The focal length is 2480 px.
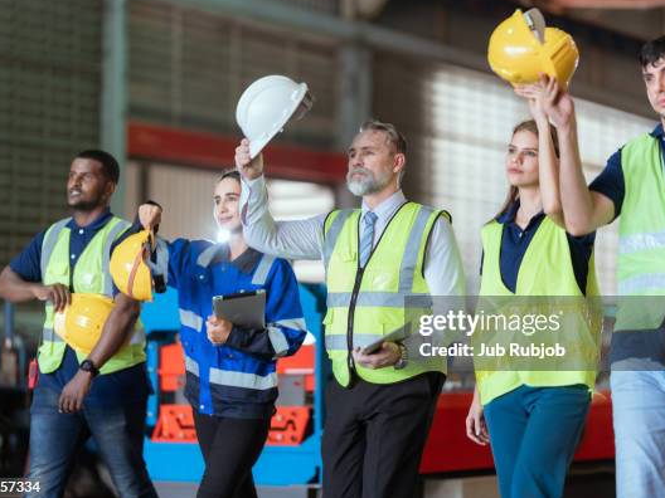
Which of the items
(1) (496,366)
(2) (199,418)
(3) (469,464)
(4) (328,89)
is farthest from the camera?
(4) (328,89)

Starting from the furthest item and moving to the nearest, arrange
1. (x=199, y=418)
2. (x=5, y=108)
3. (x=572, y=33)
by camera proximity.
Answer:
1. (x=572, y=33)
2. (x=5, y=108)
3. (x=199, y=418)

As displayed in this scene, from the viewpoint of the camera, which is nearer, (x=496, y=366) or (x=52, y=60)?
(x=496, y=366)

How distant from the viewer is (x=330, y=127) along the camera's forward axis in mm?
33343

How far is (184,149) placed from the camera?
28.8m

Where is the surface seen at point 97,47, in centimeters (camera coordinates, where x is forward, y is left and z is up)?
(2767, 263, 226)

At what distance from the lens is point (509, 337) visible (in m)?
7.54

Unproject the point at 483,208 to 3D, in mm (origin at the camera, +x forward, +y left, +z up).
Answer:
(37966, -2308, 628)

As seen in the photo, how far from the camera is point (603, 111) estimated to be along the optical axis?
4196cm

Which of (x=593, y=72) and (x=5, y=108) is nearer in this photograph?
(x=5, y=108)

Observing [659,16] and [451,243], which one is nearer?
[451,243]

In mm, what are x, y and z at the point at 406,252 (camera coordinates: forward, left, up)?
(7902, -235, -10)

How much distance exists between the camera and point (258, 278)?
889 cm

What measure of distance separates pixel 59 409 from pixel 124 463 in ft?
1.04

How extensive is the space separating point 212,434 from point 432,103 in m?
27.0

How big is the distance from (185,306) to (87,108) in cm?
1865

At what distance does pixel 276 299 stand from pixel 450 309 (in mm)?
1154

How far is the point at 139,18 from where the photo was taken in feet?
93.2

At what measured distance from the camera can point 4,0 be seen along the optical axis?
26065 mm

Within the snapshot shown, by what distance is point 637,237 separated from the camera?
653cm

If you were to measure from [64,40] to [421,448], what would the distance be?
1968cm

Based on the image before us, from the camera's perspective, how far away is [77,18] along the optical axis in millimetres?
27173

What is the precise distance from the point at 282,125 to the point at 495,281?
101cm
